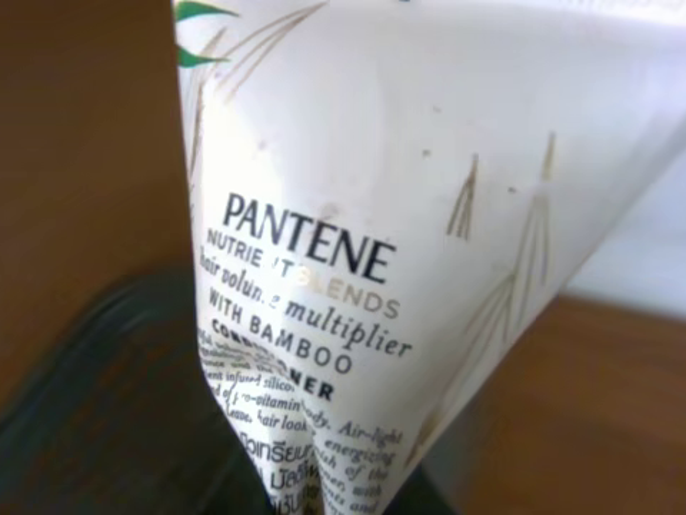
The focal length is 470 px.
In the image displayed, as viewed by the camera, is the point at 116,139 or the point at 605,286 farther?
the point at 605,286

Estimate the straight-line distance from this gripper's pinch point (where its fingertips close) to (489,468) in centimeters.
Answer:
46.0

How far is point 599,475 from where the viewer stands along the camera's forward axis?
0.46 m

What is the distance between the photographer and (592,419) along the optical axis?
0.49m

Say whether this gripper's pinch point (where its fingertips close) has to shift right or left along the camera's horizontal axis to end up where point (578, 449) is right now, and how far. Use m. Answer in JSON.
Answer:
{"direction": "right", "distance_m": 0.244}

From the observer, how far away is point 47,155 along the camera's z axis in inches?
17.31

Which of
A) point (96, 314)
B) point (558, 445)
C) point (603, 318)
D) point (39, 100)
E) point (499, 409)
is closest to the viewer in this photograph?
point (96, 314)

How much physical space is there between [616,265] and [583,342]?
97 millimetres

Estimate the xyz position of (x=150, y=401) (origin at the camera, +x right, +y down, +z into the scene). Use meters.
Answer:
(-0.175, 0.131, 0.416)

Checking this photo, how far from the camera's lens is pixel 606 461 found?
46.3 centimetres

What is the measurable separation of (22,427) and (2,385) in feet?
0.24

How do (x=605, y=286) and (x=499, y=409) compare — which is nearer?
(x=499, y=409)

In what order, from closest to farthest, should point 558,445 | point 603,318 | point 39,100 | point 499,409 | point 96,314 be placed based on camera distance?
point 96,314 → point 39,100 → point 558,445 → point 499,409 → point 603,318

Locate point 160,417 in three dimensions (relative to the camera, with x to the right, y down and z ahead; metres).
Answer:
(-0.171, 0.149, 0.428)

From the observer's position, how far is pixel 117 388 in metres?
0.39

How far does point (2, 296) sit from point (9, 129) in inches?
6.41

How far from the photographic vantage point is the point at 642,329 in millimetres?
543

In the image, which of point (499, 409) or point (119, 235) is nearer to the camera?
point (119, 235)

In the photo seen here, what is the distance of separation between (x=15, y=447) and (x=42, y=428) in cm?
2.0

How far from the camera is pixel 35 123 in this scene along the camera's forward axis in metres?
0.44

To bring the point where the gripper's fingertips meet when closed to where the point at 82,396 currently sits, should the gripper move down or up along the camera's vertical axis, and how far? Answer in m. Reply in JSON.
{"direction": "down", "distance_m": 0.077}

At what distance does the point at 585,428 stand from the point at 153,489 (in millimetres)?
439

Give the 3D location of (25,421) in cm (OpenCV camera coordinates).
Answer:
(-23.1, 11.9, 32.8)

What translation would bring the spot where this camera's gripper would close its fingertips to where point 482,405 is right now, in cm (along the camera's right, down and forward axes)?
(16.2, 13.4, 43.6)

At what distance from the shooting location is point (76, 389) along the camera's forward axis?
357 mm

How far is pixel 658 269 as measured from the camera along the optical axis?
51.2 cm

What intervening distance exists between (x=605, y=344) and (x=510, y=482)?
0.651 feet
